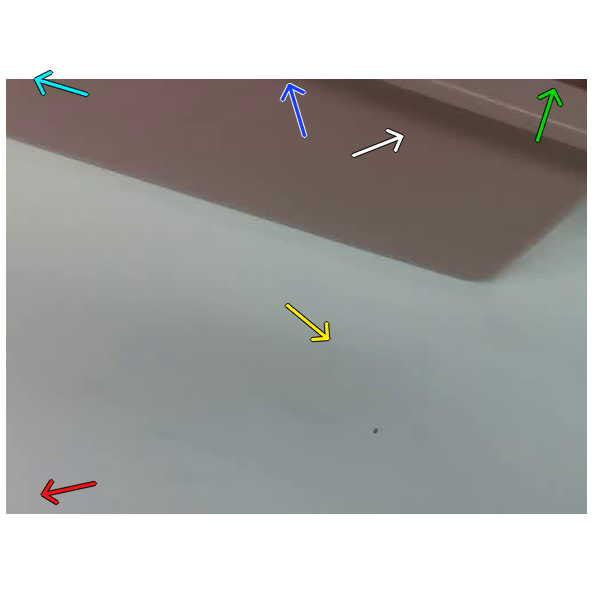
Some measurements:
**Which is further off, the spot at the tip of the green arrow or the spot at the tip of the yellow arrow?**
the spot at the tip of the yellow arrow

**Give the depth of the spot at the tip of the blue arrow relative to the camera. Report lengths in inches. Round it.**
about 9 in

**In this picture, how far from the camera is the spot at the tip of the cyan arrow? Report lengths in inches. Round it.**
about 10 in

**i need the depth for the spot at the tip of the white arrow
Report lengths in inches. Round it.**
about 9 in

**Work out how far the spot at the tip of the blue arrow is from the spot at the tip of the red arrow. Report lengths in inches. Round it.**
about 4 in

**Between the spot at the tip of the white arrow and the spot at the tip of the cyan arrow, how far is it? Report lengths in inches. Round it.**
about 3 in

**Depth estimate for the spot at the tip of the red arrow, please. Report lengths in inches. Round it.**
about 9 in

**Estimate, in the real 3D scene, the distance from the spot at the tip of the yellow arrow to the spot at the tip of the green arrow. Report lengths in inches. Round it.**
about 4 in

